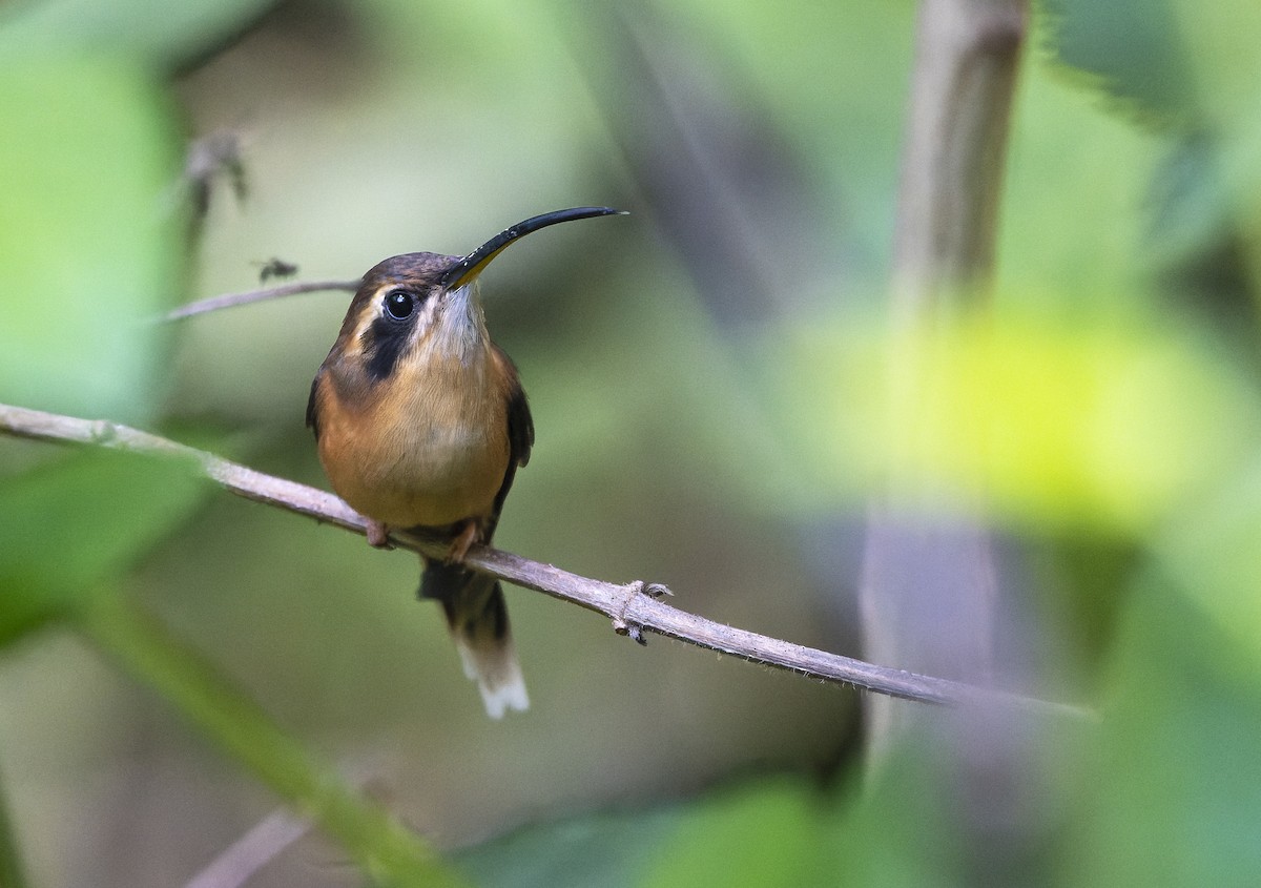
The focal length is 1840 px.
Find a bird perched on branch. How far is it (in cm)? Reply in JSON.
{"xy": [431, 430], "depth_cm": 26.6}
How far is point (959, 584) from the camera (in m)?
0.21
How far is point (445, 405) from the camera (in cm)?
26.3
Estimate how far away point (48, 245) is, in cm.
19.8
